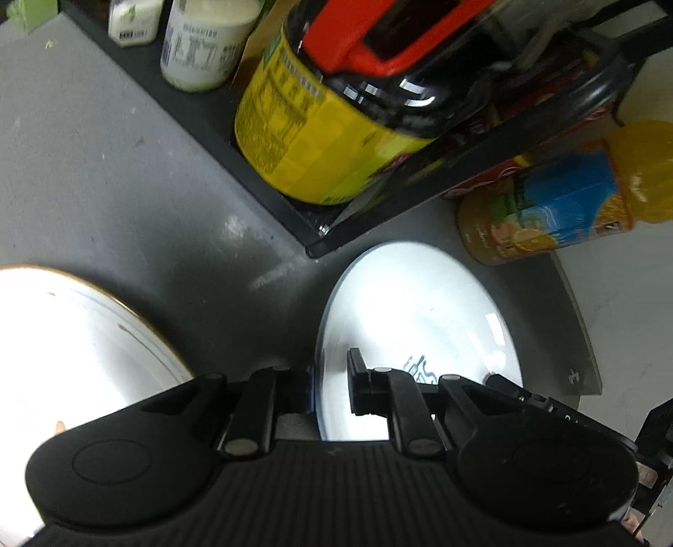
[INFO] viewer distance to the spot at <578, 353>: 37.5 cm
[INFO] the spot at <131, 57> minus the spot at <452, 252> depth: -13.5 cm
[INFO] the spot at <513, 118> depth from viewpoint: 7.3 cm
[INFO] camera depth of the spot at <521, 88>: 16.7 cm
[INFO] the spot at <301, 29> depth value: 9.3 cm
